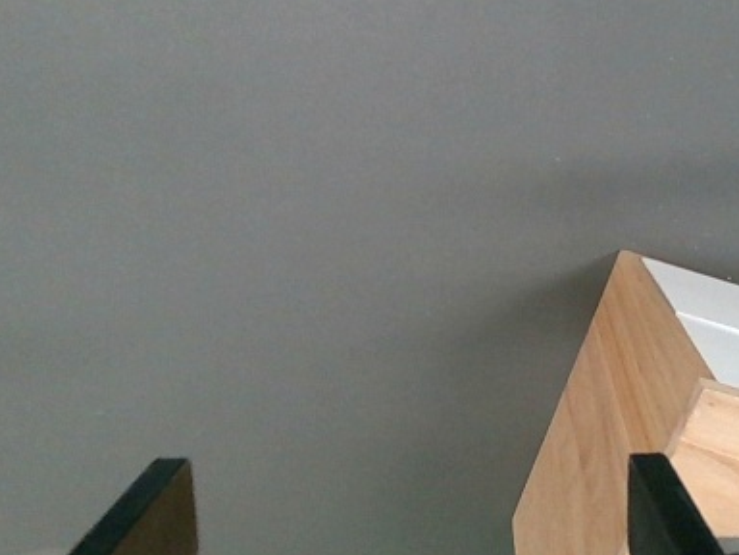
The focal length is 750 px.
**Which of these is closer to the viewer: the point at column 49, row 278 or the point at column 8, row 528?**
point at column 49, row 278

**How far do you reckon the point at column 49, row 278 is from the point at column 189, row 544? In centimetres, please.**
51.0

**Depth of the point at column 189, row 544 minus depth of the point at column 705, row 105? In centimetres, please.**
-34.1

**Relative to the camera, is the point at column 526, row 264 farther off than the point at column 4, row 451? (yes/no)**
No.

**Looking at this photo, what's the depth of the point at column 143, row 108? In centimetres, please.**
55.7

